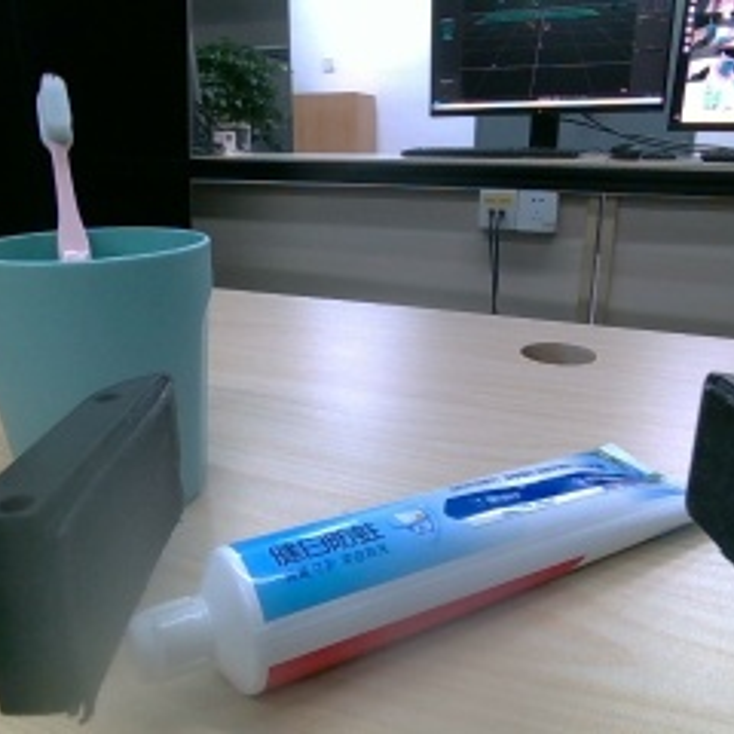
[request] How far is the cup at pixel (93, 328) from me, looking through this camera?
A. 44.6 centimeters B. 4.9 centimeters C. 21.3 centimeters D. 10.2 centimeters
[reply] C. 21.3 centimeters
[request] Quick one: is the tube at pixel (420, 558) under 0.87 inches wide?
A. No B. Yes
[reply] A. No
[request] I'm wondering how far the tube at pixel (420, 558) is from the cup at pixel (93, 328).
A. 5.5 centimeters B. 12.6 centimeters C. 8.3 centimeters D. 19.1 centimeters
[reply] B. 12.6 centimeters
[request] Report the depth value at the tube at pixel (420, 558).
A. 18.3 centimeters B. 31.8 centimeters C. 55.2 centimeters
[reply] A. 18.3 centimeters
